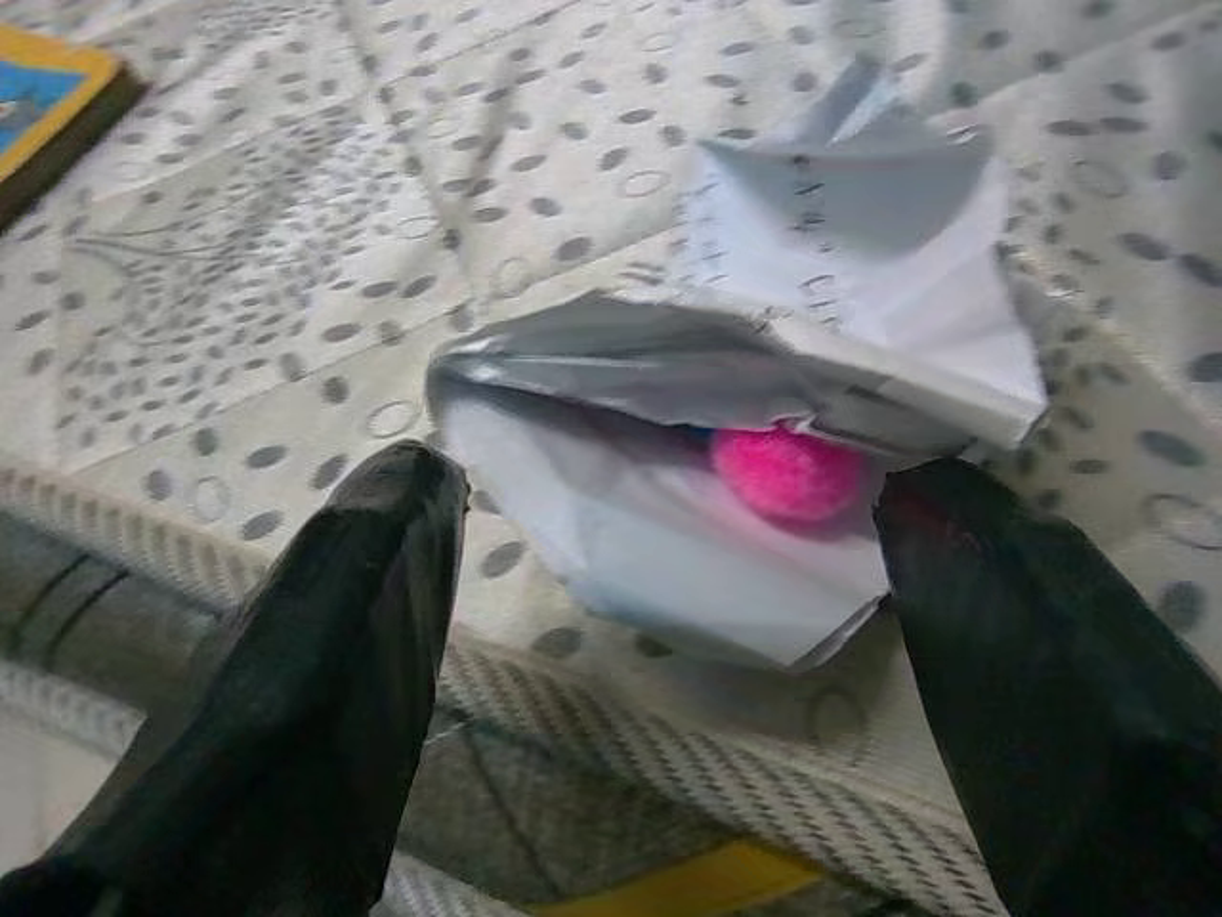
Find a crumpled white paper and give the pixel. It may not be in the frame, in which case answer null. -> (764, 409)
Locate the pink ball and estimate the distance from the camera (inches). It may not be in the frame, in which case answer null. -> (787, 472), 4.1 in
